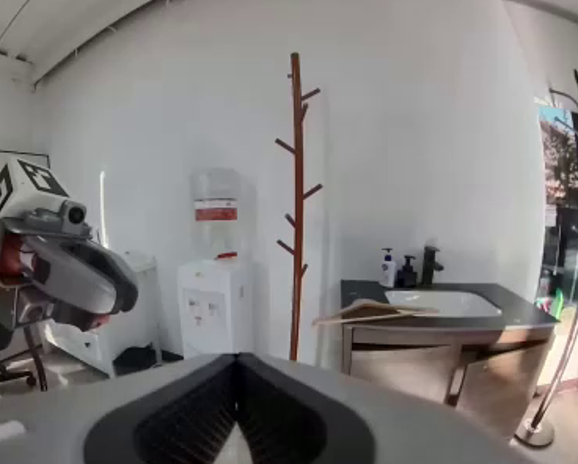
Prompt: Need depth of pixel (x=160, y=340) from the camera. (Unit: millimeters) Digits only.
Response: 1423

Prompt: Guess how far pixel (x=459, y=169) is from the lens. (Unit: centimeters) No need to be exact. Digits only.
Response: 99

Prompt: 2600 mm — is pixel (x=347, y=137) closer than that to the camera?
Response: Yes

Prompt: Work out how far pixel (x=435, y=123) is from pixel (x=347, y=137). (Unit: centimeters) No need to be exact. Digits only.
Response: 42

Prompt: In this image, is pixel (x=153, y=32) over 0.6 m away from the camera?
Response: Yes

